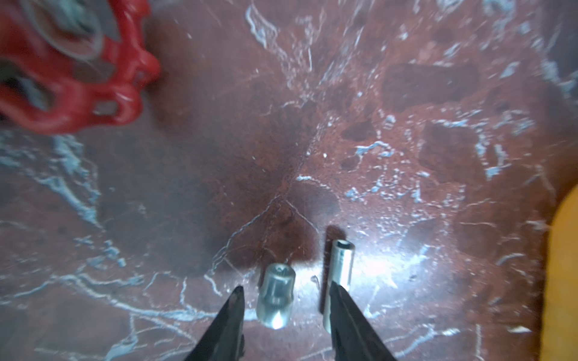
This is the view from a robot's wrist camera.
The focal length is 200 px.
<question>Sliding a ruler held flat across the picture from its bottom edge upward, which of the short socket located at (275, 291) or the red valve handwheel does the ruler reach first?
A) the red valve handwheel B) the short socket</question>
<answer>B</answer>
<question>Cutting away the image from the top down, is the red valve handwheel gone before the short socket located at (275, 291)?
A) yes B) no</question>
<answer>A</answer>
<question>From the viewpoint of someone facing the lens, which side is the red valve handwheel on when compared to the short socket located at (275, 291), left or right?
A) right B) left</question>
<answer>A</answer>
<question>Which image half, right or left, should the arm drop a lid in so it is on the other side from the red valve handwheel?
A) left B) right</question>
<answer>B</answer>
